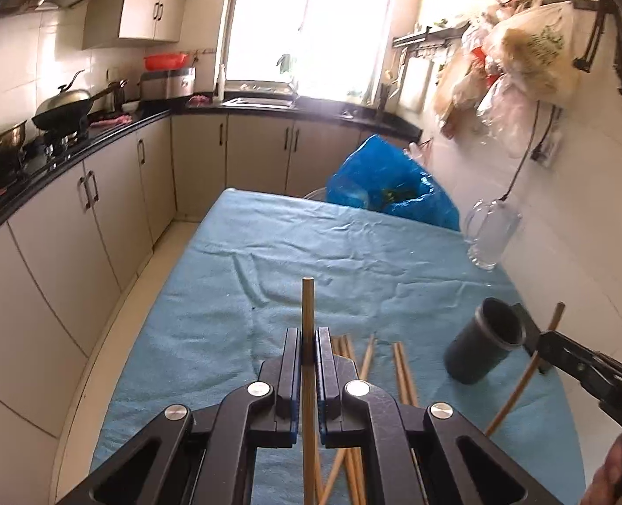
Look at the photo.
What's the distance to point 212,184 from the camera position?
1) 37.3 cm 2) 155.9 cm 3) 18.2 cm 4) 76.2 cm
2
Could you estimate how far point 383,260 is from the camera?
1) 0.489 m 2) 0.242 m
1
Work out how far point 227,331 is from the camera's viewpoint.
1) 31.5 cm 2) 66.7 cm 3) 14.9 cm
1
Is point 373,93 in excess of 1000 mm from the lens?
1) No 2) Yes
2
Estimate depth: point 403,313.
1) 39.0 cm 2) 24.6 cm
1
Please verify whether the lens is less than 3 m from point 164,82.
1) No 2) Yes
2
